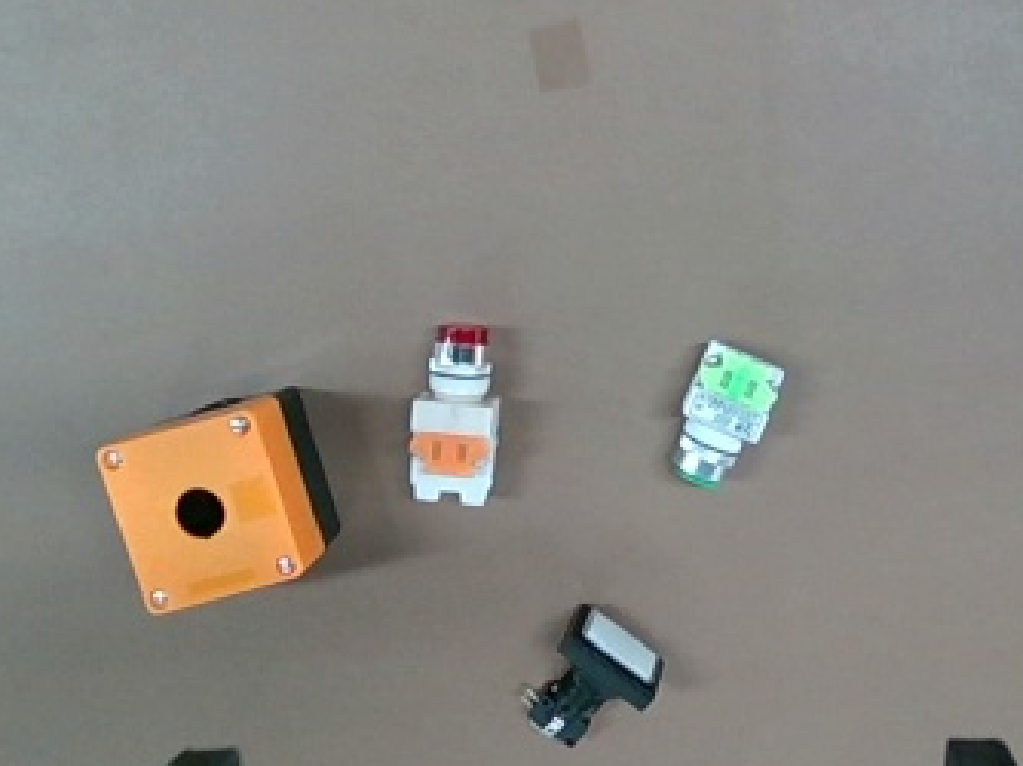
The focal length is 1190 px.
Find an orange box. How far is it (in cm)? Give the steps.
Position in the image: (222, 500)
Edge pixels: (121, 532), (323, 471)
Apparent size = sqrt((323 - 121)^2 + (532 - 471)^2) = 211 px
Physical size: about 8.9 cm
Depth = focal length * physical size / apparent size = 1190 * 8.9 / 211 = 50.2 cm
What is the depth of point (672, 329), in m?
0.56
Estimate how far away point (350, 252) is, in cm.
55.8
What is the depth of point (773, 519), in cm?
57.4
